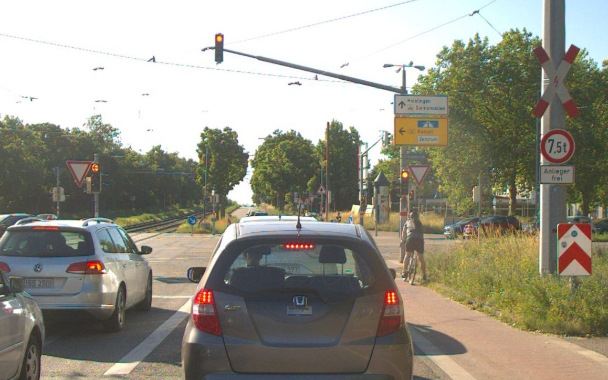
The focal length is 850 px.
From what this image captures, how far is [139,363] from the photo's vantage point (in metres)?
8.93

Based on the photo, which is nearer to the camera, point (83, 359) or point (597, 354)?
point (83, 359)

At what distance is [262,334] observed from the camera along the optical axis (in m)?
5.67

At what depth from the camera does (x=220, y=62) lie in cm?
2688

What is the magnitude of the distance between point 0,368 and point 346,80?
23822 millimetres

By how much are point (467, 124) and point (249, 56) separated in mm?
50524

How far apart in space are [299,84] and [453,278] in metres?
10.1

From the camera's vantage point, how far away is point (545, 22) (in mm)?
15090

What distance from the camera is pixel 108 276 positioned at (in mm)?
11161

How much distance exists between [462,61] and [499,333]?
221 feet

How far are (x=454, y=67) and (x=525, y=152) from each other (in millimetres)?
9626

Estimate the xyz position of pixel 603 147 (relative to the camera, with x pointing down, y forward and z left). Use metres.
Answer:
(-3.55, 75.31, -26.54)

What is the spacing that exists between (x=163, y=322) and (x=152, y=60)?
10.2m

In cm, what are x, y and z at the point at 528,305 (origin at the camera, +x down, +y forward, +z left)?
(170, 1300, -346)

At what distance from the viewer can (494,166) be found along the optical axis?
74442 millimetres

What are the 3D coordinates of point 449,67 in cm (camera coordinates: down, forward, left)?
(-1070, 7816, -1331)

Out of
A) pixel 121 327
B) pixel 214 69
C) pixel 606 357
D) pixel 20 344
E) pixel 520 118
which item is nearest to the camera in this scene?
pixel 20 344

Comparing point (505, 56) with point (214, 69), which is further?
point (505, 56)

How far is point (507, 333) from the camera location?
40.2ft

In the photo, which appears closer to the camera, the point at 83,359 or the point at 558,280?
the point at 83,359

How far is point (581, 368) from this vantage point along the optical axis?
9148 millimetres

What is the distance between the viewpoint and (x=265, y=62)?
1093 inches

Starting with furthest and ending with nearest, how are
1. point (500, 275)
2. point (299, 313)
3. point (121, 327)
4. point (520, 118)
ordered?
point (520, 118), point (500, 275), point (121, 327), point (299, 313)
